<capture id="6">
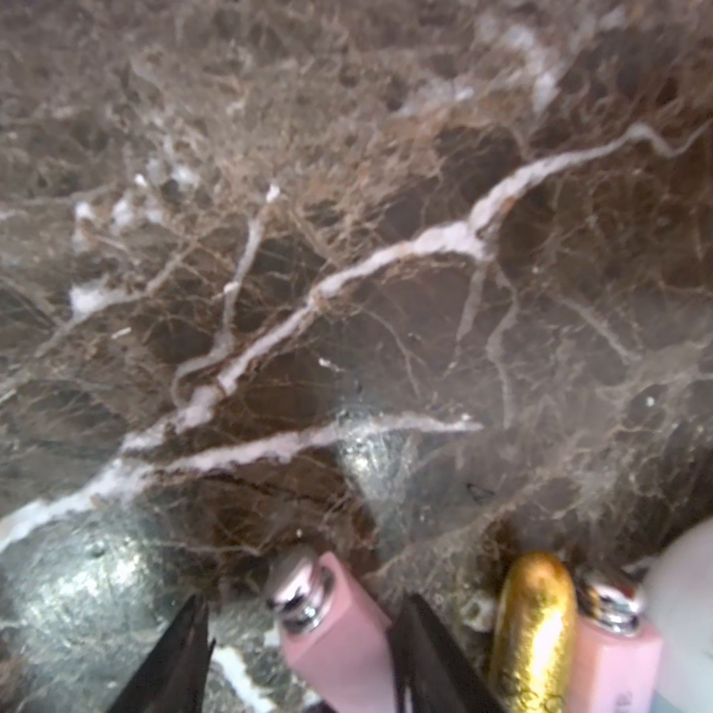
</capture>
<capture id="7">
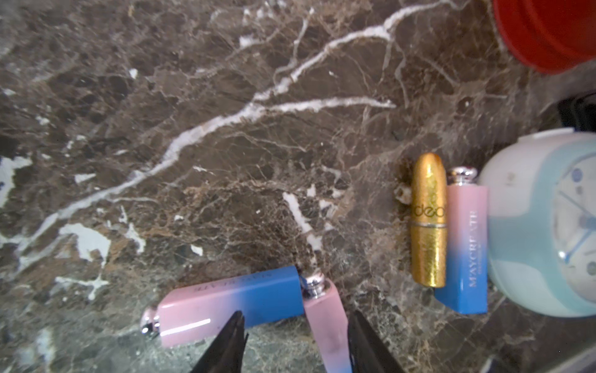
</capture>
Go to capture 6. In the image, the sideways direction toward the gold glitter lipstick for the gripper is right.
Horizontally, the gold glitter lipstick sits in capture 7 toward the right.
